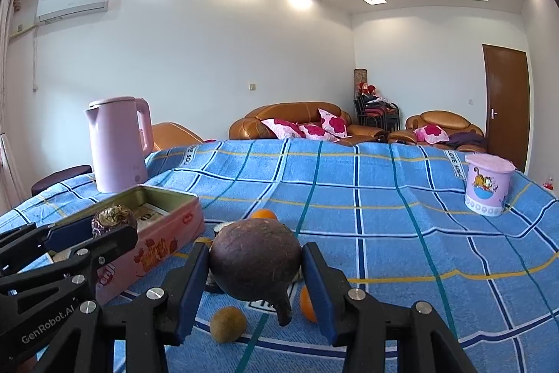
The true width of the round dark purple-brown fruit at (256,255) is 4 centimetres.
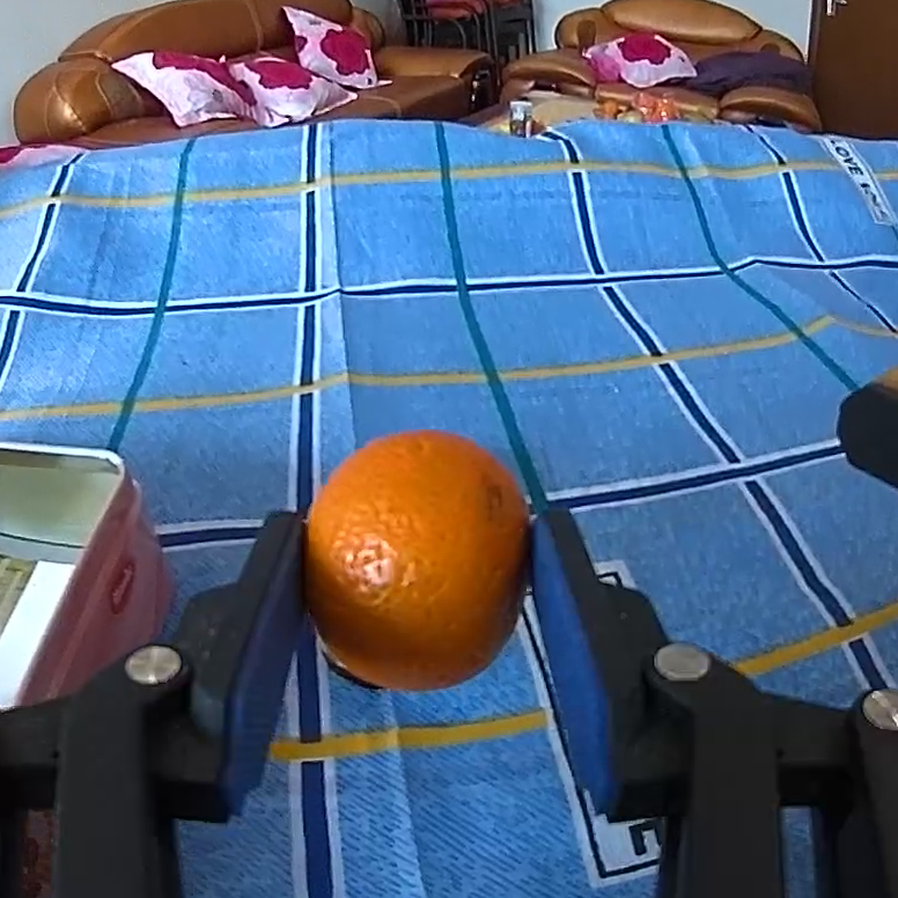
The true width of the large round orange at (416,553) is 3 centimetres.
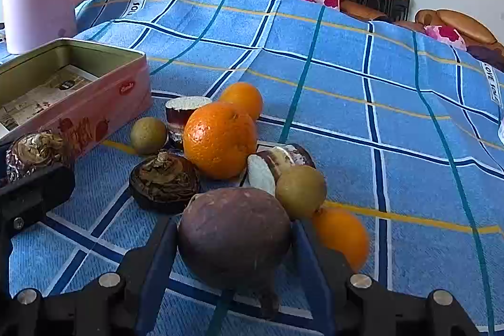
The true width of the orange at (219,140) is 4 centimetres.
